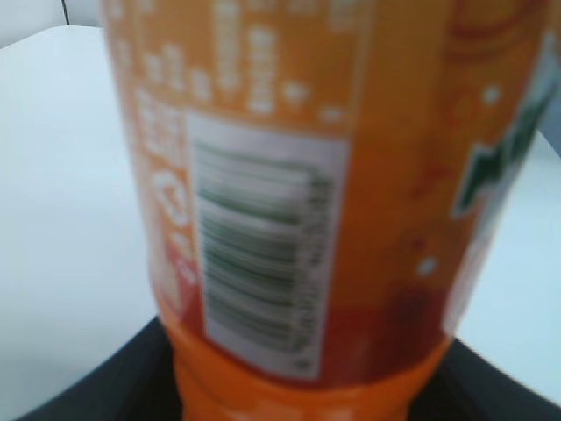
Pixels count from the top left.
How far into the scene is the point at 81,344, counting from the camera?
Estimated at 20.2 cm.
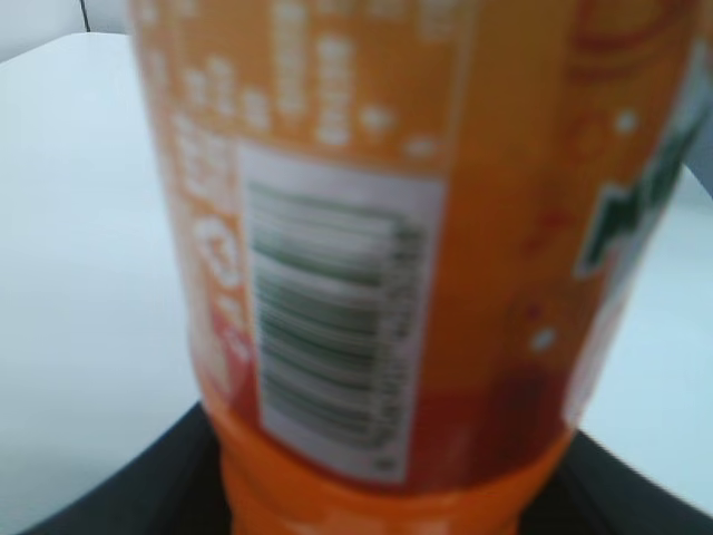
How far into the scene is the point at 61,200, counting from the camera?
Estimated at 31.3 cm.
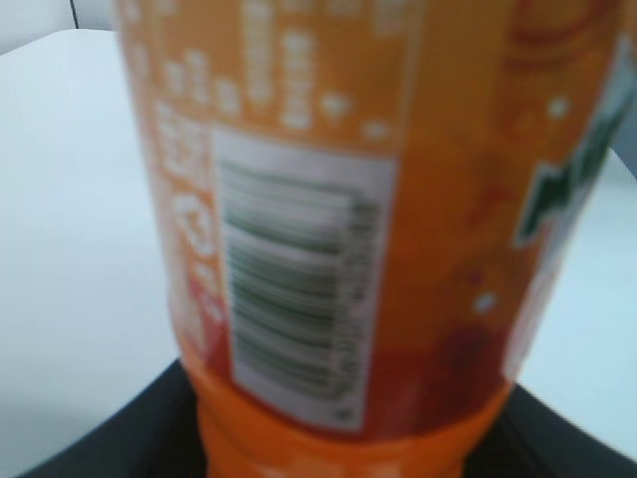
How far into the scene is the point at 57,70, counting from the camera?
Estimated at 44.1 cm.
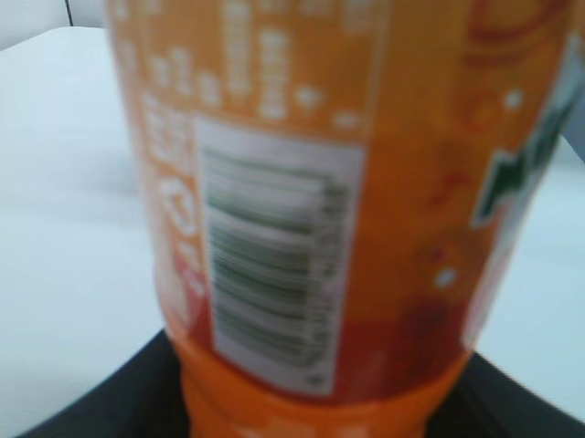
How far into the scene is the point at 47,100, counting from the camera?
Estimated at 38.1 cm.
